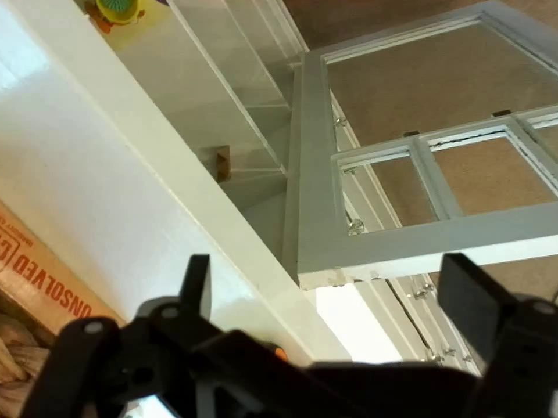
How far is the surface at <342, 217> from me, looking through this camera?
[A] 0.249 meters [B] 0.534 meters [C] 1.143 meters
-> [B] 0.534 meters
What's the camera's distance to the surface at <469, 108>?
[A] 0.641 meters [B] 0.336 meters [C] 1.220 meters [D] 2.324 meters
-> [C] 1.220 meters
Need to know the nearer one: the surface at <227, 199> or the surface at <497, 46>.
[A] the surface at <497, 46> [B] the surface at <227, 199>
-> [B] the surface at <227, 199>
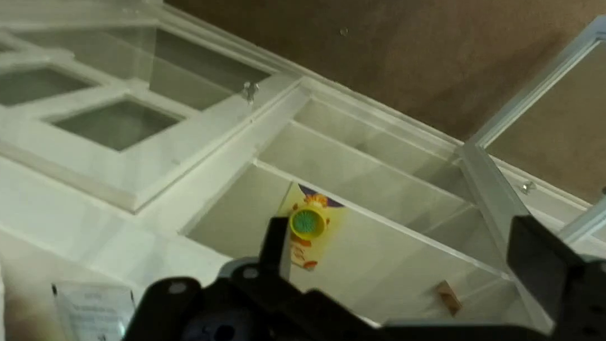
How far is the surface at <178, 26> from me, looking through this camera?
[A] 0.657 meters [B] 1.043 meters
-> [B] 1.043 meters
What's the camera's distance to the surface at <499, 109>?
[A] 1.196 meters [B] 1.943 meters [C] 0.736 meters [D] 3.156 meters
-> [A] 1.196 meters
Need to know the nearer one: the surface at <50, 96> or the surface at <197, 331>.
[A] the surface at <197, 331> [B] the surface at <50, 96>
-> [A] the surface at <197, 331>
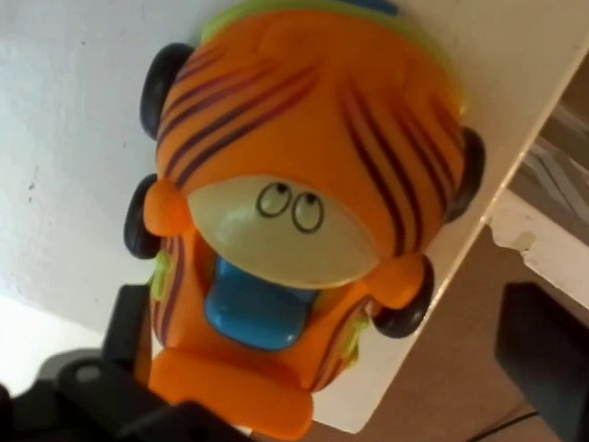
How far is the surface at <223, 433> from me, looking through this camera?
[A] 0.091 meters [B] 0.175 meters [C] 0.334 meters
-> [A] 0.091 meters
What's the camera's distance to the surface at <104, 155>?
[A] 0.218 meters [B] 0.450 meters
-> [A] 0.218 meters
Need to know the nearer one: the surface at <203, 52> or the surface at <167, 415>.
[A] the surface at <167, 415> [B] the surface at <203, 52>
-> [A] the surface at <167, 415>
